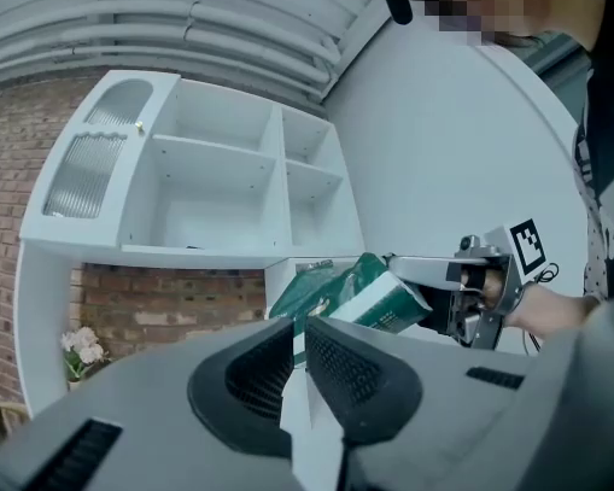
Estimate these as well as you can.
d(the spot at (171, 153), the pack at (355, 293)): 605mm
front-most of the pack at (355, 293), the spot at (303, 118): The pack at (355, 293)
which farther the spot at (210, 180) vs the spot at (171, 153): The spot at (210, 180)
